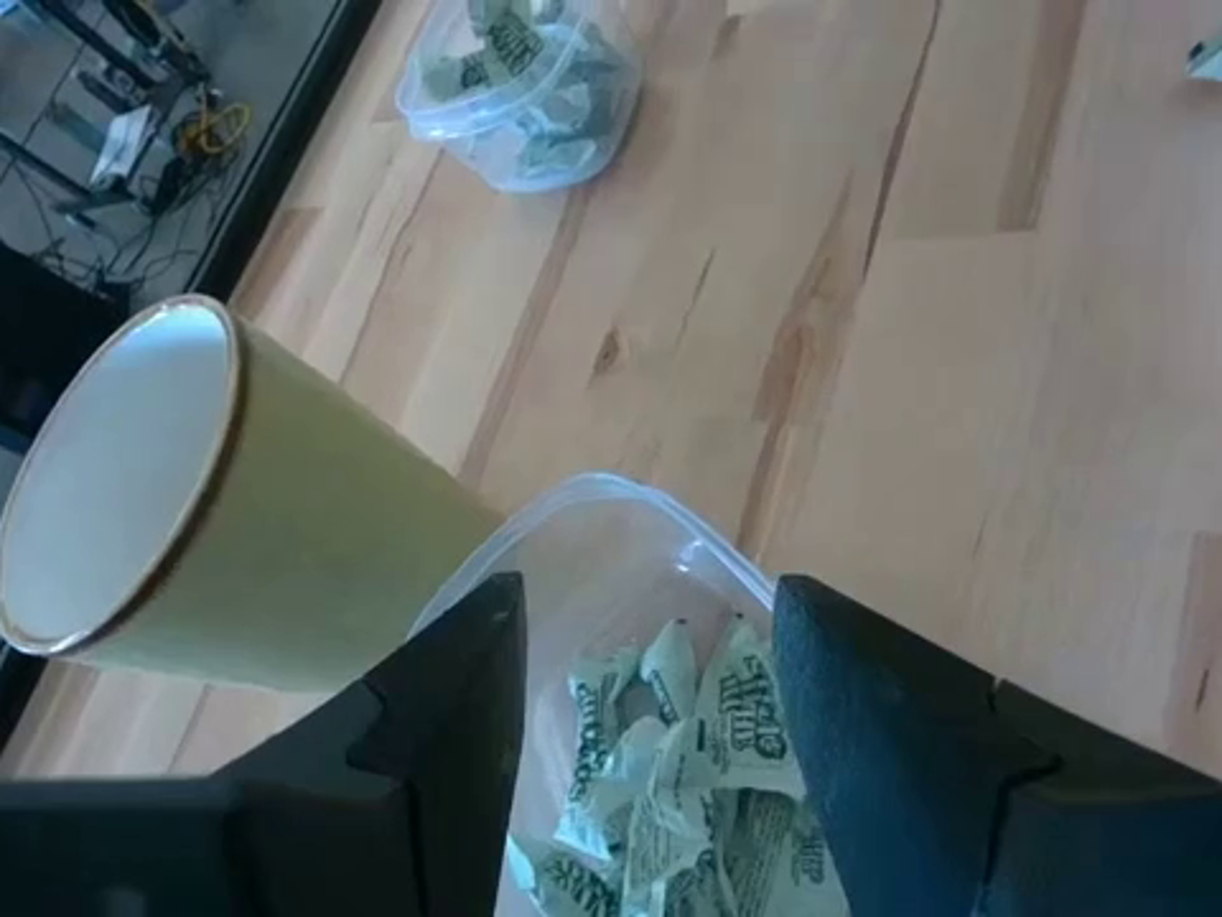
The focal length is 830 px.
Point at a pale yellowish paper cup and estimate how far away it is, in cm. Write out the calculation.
Position in the image: (232, 543)
Edge pixels: (125, 663), (335, 387)
Span in the image = √((335 − 125)² + (663 − 387)²) = 347 px
Actual span ≈ 8.2 cm
Distance = focal length × actual span / span in the image = 830 × 8.2 / 347 = 19.6 cm
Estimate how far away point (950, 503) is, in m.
0.204
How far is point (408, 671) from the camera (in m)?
0.076
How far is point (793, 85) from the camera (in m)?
0.291
